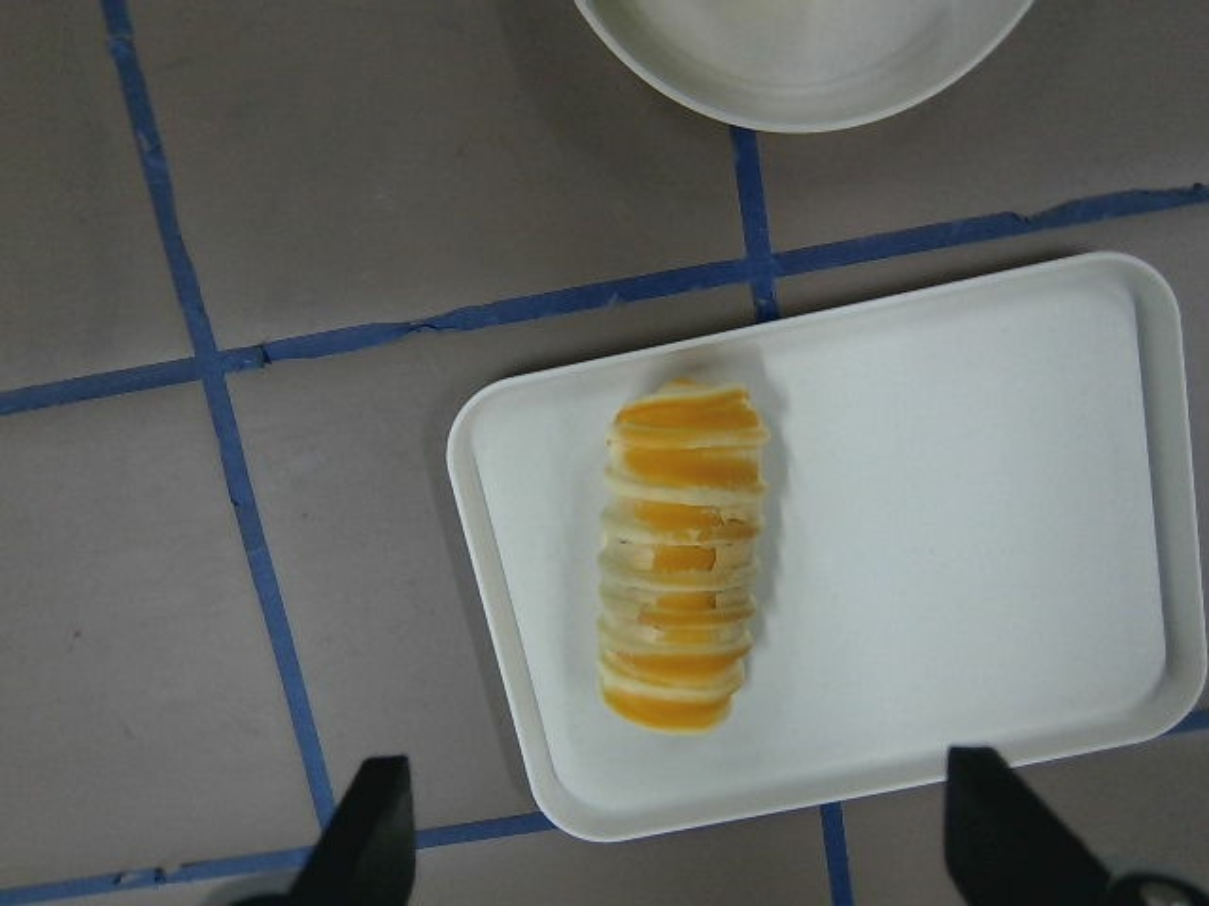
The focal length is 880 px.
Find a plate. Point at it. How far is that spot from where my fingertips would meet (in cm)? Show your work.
Where the fingertips would meet: at (673, 771), depth ≈ 16.0 cm
Plate: at (979, 567), depth ≈ 39.1 cm
Forward = object depth - fingertip depth = 39.1 - 16.0 = 23.1 cm
Right of the fingertips ≈ 15.4 cm
Down from the fingertips ≈ -0.8 cm
Distance = √(forward² + right² + down²) = √(23.1² + 15.4² + (-0.8)²) = 27.8 cm
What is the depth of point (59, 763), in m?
0.42
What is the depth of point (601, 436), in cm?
38.0
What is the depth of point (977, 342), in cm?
36.9
